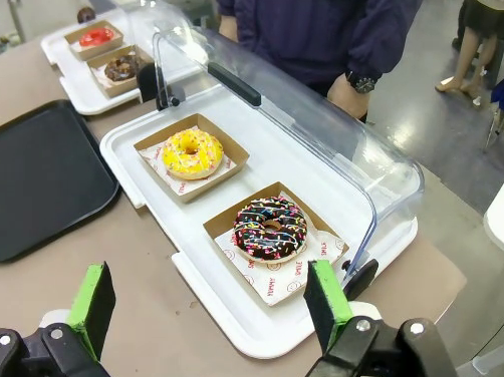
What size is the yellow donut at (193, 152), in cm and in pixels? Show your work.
Physical size: about 9.3 cm
Edge pixels: (162, 154), (222, 154)
Apparent size = 222 - 162 = 60 px
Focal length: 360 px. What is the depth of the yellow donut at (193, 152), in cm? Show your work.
Distance = focal length * physical size / apparent size = 360 * 9.3 / 60 = 55.8 cm
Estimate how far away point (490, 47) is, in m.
1.79
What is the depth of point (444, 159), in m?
1.71
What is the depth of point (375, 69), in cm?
66.7
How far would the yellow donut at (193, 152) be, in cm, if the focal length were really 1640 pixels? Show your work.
Distance = focal length * physical size / apparent size = 1640 * 9.3 / 60 = 254.2 cm
